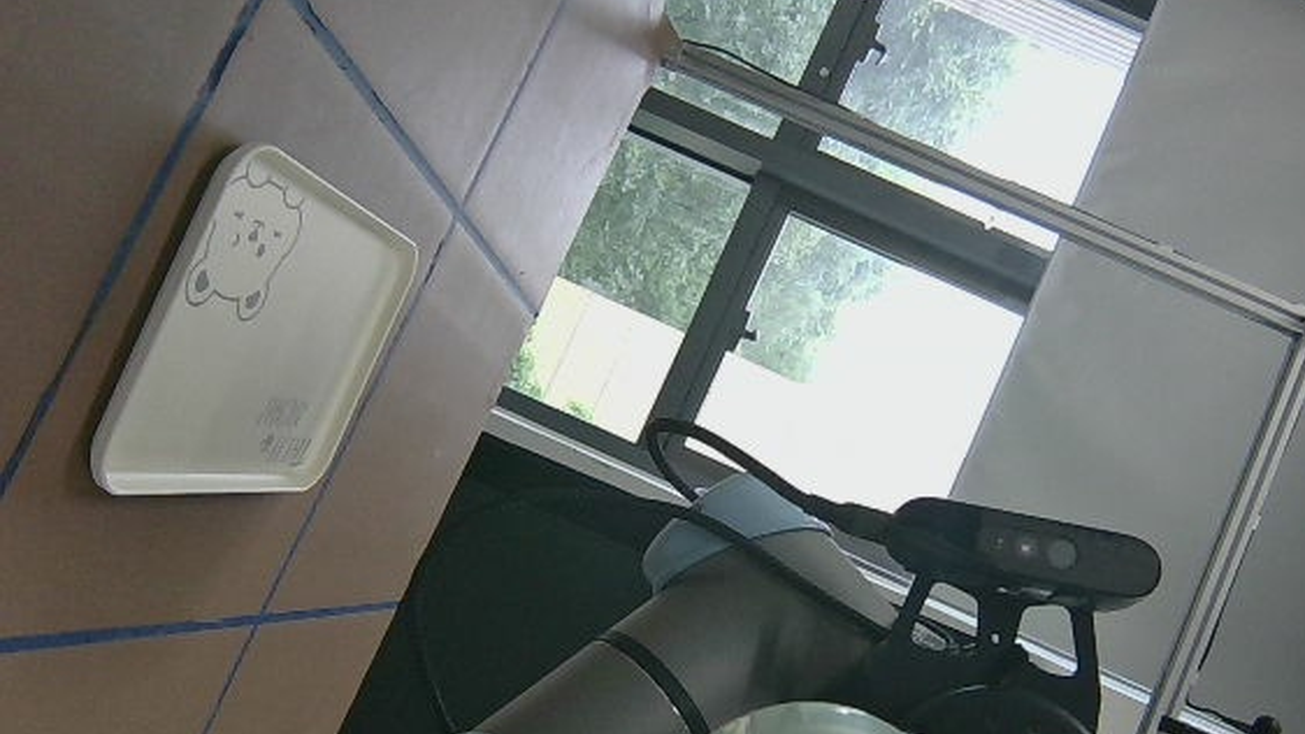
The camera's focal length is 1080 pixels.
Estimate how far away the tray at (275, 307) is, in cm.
72.4
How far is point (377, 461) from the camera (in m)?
1.05
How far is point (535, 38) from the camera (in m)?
0.98
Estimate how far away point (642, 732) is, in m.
0.38
